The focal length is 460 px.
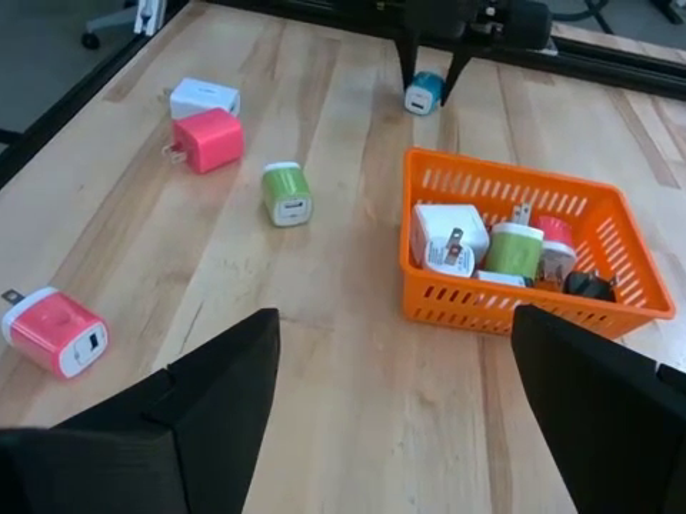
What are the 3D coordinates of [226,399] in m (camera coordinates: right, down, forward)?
(-0.019, 0.023, 0.076)

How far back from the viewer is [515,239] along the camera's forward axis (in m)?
0.289

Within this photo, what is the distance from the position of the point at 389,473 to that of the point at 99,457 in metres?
0.207

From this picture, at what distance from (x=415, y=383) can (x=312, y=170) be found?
0.190 metres

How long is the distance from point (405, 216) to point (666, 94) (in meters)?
0.508

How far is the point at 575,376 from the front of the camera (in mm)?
79

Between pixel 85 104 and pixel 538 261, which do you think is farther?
pixel 85 104

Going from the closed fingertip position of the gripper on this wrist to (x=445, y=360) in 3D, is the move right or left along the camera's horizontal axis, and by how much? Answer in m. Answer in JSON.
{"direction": "right", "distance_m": 0.045}

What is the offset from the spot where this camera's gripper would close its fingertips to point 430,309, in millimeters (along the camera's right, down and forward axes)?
(36, 13, 163)

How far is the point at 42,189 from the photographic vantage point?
320 millimetres

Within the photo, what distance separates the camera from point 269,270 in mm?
301

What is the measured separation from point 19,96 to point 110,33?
586 mm

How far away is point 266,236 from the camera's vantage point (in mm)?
319

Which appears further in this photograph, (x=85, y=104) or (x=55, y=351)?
(x=85, y=104)

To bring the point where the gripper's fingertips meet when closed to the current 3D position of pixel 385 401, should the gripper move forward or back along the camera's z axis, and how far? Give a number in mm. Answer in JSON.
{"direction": "forward", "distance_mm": 143}

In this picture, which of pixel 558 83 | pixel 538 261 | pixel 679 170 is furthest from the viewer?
pixel 558 83

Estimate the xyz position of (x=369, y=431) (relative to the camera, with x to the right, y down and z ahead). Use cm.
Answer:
(1.4, 9.0, 24.0)

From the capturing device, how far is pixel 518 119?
47.5 centimetres

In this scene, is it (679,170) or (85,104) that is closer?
(85,104)

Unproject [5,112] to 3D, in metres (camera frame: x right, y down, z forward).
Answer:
(-1.163, -0.500, 1.640)

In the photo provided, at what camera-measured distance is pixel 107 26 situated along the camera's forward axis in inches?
82.51

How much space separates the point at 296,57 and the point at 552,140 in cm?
27.9

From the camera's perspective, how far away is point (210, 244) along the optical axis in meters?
0.308

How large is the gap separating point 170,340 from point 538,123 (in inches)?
16.15

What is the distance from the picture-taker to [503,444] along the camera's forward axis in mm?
244

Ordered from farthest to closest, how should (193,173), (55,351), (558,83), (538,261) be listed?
(558,83) > (193,173) > (538,261) > (55,351)

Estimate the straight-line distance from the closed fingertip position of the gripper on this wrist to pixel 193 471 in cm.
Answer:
5.8
